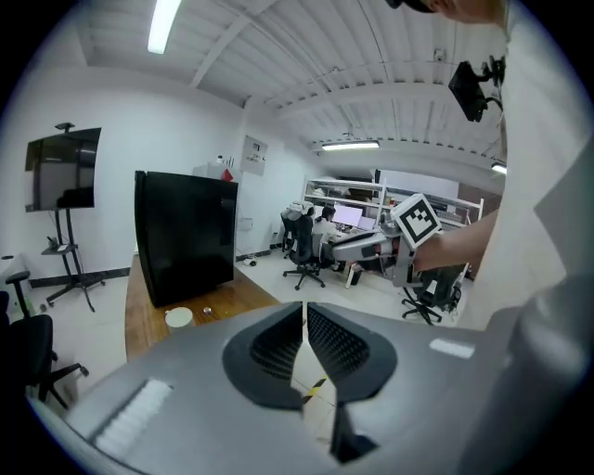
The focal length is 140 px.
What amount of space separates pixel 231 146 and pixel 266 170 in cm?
77.1

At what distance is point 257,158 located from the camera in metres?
2.212

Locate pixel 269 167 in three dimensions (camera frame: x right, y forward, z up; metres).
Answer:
(-0.577, 2.492, 1.310)

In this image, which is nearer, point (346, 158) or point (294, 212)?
point (294, 212)

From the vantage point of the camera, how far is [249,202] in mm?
2327

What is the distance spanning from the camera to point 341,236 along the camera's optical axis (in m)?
2.204

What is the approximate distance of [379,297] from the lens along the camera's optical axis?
1951 millimetres

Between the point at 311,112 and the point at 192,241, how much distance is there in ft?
9.662

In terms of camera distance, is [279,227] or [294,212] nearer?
[294,212]

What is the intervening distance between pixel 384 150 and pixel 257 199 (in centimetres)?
304.0

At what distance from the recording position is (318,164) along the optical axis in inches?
154.59

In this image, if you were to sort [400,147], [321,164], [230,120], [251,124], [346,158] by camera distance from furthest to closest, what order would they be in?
[321,164]
[346,158]
[400,147]
[251,124]
[230,120]

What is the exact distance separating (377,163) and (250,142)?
2802mm

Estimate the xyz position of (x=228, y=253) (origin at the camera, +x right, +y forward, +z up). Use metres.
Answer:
(-0.323, 0.594, -0.081)

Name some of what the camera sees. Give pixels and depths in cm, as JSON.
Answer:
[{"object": "cup", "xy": [178, 318], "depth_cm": 28.4}]

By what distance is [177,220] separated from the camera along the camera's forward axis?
38.9 centimetres

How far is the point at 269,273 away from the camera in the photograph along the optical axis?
7.332 ft

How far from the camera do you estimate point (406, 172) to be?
2.571 m
